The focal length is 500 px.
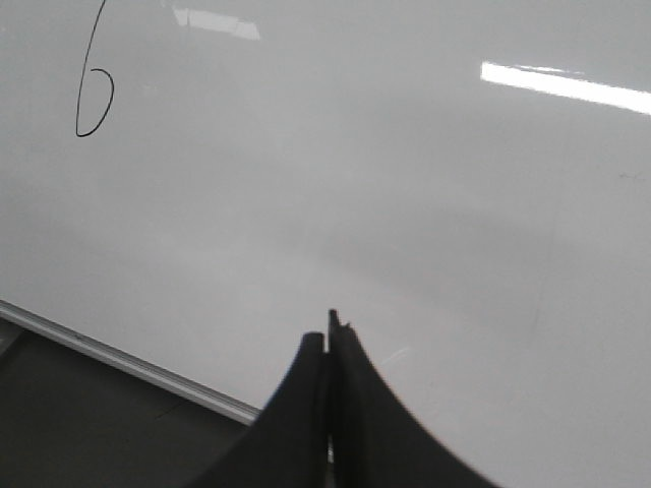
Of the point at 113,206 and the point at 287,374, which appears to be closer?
the point at 287,374

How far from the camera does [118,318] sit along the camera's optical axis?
1.443 feet

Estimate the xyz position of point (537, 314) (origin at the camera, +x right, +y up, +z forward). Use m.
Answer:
(0.134, -0.051, 0.314)

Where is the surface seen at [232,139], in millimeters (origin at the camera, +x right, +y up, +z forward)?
(-65, 67, 361)

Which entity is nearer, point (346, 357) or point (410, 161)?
point (346, 357)

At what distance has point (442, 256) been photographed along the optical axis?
0.327 metres

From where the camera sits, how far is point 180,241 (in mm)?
398

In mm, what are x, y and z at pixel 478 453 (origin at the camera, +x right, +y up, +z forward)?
(108, -153, 349)

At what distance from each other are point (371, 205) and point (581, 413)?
186 millimetres

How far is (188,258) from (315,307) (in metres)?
0.111

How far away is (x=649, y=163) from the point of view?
27.5 cm

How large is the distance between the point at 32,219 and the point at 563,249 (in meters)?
0.428

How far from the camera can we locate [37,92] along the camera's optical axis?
1.356 ft

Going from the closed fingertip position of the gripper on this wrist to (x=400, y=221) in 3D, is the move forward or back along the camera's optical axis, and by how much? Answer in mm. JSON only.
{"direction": "forward", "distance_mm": 214}

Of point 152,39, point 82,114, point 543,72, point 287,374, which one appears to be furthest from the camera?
point 82,114

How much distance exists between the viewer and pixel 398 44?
306mm

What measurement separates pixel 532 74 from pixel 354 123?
4.24 inches

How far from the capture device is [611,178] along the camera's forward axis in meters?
0.284

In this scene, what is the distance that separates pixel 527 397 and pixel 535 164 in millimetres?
150

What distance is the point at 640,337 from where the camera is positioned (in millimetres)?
296

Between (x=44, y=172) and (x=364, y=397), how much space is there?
1.417ft

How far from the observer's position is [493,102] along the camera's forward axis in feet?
0.969

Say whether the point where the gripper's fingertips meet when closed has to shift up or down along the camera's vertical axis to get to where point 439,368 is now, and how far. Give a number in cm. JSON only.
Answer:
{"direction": "down", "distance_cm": 6.2}

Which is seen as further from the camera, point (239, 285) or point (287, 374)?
point (239, 285)

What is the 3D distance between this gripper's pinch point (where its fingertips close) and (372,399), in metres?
0.035

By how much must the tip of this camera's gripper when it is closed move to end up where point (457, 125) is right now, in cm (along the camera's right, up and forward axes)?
(7.9, 9.7, 18.9)

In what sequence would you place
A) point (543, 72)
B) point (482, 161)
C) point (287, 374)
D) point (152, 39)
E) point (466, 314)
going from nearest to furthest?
point (287, 374) → point (543, 72) → point (482, 161) → point (466, 314) → point (152, 39)
